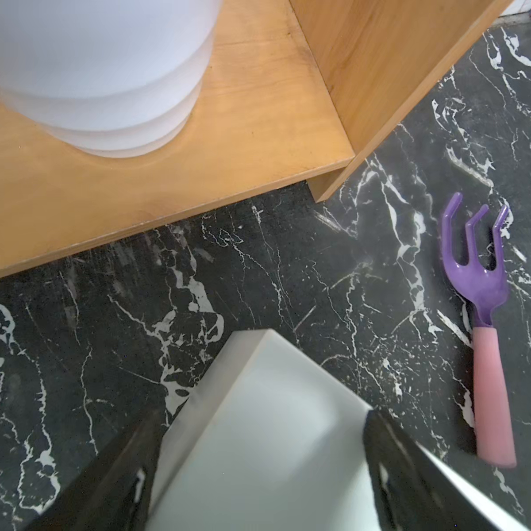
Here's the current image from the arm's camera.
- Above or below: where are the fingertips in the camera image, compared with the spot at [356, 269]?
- Below
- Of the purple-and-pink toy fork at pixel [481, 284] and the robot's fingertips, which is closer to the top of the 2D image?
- The purple-and-pink toy fork at pixel [481, 284]
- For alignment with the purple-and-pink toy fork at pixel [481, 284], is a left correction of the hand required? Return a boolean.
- False
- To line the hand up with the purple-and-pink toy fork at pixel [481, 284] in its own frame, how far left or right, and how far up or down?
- 196 mm to the right / 51 mm down
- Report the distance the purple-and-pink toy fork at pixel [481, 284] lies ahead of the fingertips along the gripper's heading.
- 167 mm
